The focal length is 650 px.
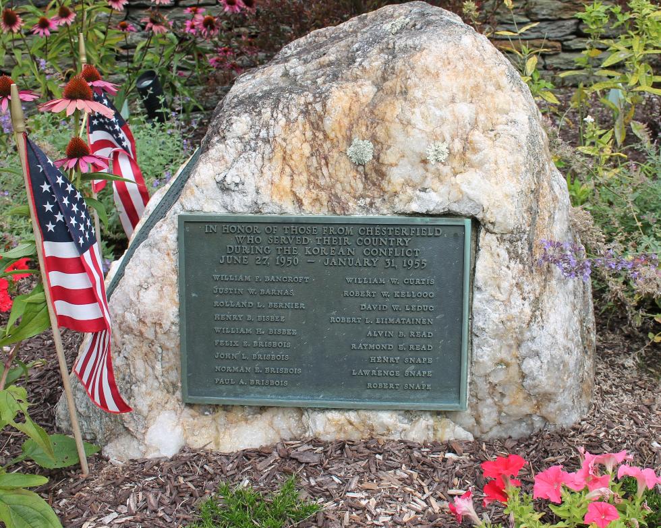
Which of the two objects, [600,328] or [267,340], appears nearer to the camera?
[267,340]

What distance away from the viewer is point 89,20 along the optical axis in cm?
623

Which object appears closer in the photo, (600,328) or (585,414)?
(585,414)

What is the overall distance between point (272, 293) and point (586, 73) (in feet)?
14.0

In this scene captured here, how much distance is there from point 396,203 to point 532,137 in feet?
2.28

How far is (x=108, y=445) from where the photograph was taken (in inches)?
121

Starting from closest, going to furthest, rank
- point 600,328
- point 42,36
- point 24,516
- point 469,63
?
point 24,516 < point 469,63 < point 600,328 < point 42,36

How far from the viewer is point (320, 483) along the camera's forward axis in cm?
285

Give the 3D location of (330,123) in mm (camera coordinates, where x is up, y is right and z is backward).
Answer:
(642, -2, -2953)

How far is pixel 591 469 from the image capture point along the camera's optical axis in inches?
95.0

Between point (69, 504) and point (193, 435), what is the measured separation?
0.59m

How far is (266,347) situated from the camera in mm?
3043

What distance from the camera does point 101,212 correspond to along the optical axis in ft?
9.95

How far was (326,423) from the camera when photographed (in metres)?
3.07

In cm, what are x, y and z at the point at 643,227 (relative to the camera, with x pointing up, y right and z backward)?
(23, 196, -406)

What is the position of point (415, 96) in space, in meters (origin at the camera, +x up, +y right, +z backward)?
(0.75, 0.38, -2.91)

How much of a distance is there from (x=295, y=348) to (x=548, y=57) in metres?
5.98

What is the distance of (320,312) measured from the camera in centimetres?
300

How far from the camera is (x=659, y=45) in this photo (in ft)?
16.2

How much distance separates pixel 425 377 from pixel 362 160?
104 cm

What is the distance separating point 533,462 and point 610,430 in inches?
19.2

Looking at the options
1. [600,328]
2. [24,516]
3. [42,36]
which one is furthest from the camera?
[42,36]
